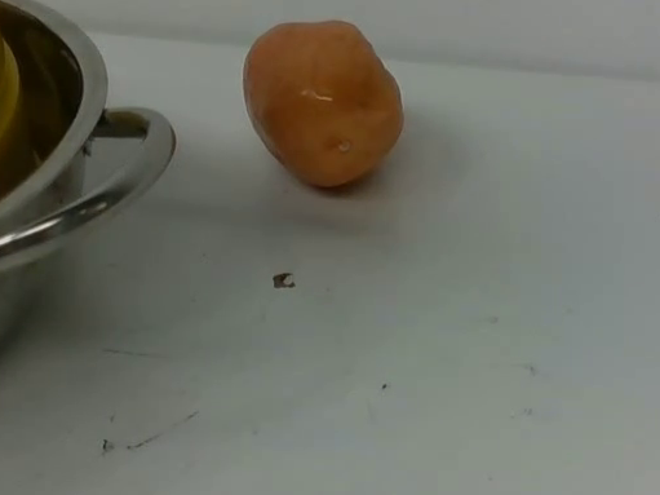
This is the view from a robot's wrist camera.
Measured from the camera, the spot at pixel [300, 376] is 0.360 metres away.
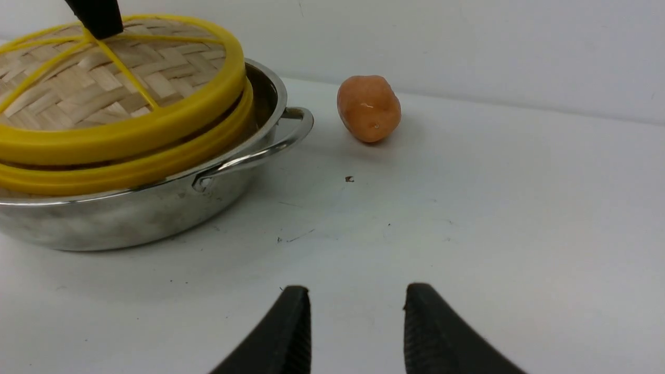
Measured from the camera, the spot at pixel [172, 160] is 0.298 metres away.
